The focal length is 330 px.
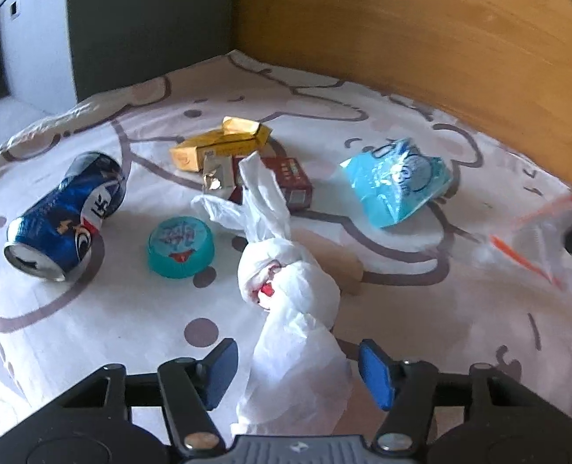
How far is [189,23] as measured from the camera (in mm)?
491

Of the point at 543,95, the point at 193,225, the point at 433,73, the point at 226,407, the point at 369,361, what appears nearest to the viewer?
the point at 369,361

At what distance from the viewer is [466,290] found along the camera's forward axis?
8.85 inches

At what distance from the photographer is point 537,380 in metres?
0.164

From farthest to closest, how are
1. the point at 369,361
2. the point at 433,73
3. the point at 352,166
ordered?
the point at 433,73, the point at 352,166, the point at 369,361

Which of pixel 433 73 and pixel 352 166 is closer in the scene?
pixel 352 166

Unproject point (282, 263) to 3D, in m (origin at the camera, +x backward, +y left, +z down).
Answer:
(-0.150, 0.001, 0.014)

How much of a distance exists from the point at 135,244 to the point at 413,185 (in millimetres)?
230

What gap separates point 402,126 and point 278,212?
357 mm

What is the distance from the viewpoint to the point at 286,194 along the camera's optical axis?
264 millimetres

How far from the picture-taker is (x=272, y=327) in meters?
0.126

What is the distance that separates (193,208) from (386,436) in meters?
0.235

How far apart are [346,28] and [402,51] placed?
0.349 feet

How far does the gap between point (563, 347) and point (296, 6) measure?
2.102 ft

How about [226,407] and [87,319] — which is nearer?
[226,407]

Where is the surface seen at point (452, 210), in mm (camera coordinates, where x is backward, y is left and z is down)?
(-301, -167, -25)

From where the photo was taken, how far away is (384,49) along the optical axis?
1.547ft

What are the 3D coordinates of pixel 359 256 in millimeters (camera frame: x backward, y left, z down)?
(-241, -55, 18)

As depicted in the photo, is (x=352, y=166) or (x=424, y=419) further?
(x=352, y=166)

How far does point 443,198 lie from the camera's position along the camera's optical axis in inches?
12.44

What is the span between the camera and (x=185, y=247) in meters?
0.215

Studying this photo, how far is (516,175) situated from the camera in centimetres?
38.9

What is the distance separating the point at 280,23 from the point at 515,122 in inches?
17.77
